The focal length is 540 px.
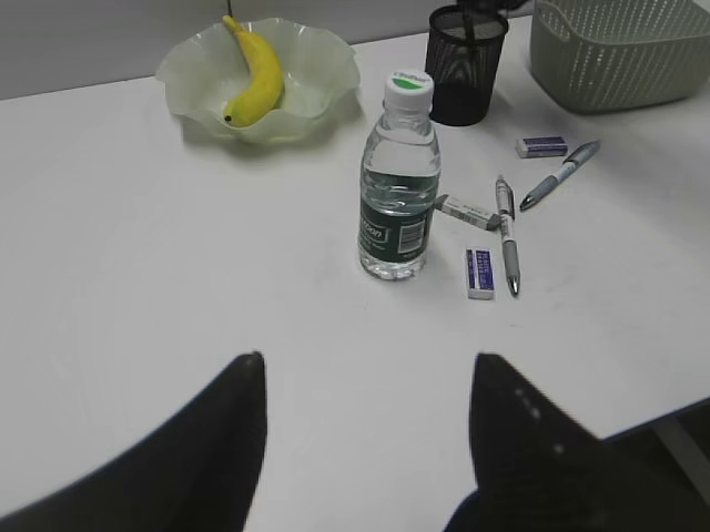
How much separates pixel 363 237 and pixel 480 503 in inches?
8.02

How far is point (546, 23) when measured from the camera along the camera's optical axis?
60.7cm

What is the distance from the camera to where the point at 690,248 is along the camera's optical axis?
48.1cm

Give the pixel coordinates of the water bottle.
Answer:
[399,187]

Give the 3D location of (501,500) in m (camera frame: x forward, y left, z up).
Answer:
(0.098, -0.026, -0.046)

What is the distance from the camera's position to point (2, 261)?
46.0cm

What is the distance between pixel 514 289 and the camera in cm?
44.2

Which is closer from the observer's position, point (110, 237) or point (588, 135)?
point (110, 237)

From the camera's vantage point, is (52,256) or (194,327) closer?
(194,327)

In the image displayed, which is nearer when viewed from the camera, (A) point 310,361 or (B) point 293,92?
(A) point 310,361

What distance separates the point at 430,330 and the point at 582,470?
1.140 feet

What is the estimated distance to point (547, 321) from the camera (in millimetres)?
426

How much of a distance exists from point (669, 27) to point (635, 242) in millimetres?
357

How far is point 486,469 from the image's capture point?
10.7 centimetres

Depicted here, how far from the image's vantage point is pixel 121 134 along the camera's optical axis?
1.910 feet

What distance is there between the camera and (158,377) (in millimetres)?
389

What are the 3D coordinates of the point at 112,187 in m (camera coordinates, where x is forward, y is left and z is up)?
(0.525, 0.232, 0.056)

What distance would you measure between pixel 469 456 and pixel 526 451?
292mm
